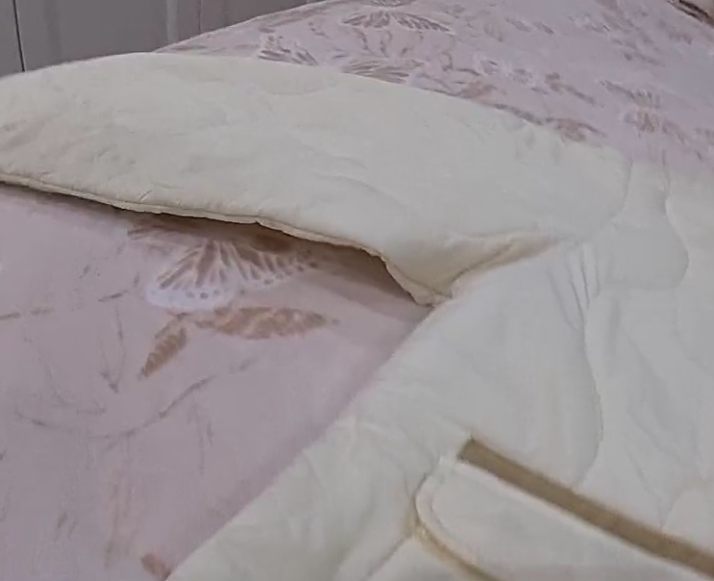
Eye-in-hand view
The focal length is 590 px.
<question>Is the spot at pixel (705, 409) nearer the camera than the spot at pixel (111, 580), or is it the reverse?</question>
<answer>spot at pixel (111, 580)</answer>
<question>what's the real distance the spot at pixel (628, 152) to the spot at pixel (247, 303)
Use cm.</question>
<answer>34</answer>
<question>From where this photo was taken, how far away is the spot at pixel (599, 519)? Use cm.</question>
<answer>18</answer>
<question>The spot at pixel (628, 152) vs the spot at pixel (247, 303): is the first one nearer the camera?</question>
<answer>Nope.</answer>
<question>What's the camera depth reading for the spot at pixel (337, 450)? Use cm.</question>
<answer>19</answer>
<question>Range to the spot at pixel (605, 103)? Use cm.</question>
<answer>50</answer>
